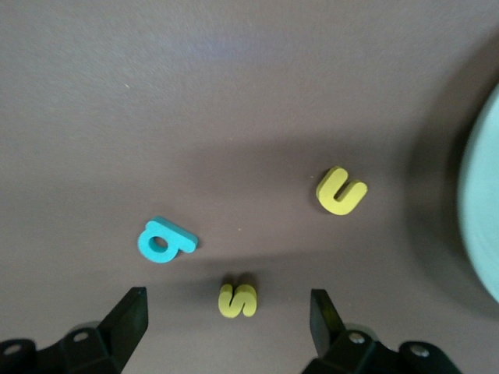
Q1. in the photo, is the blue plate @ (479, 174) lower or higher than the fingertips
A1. higher

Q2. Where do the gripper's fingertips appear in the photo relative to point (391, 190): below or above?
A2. below

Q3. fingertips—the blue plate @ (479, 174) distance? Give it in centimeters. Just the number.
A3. 14.4

